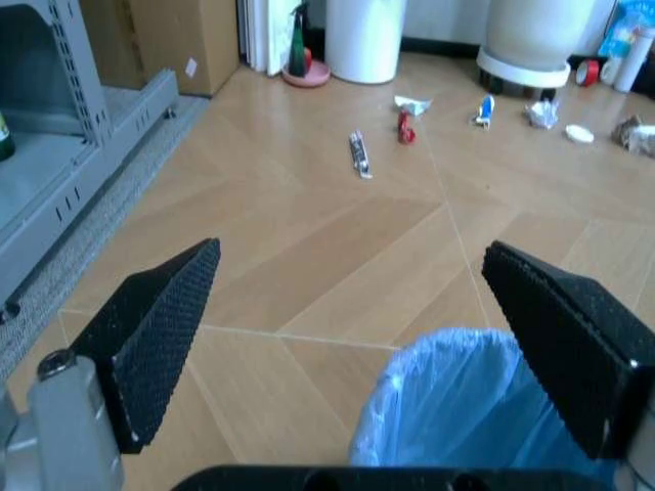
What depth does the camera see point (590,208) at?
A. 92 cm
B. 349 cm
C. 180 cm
A.
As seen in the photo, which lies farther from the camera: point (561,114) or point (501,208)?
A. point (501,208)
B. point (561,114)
B.
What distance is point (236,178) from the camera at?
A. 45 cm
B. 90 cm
B.
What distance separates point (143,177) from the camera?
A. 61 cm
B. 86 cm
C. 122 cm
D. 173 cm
B.
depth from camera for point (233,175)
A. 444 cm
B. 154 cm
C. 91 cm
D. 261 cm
C.
